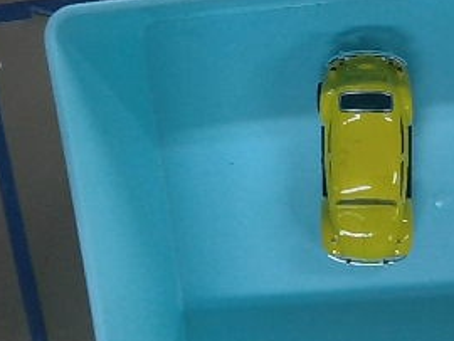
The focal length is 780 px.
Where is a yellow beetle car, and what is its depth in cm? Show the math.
Pixel: (367, 158)
Endpoints: (365, 52), (365, 264)
Size in pixels = 264 - 52 = 212 px
Actual size ≈ 10.9 cm
Distance = focal length * actual size / size in pixels = 780 * 10.9 / 212 = 40.1 cm
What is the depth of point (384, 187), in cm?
38.0
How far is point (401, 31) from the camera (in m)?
0.400
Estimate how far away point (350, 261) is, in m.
0.406
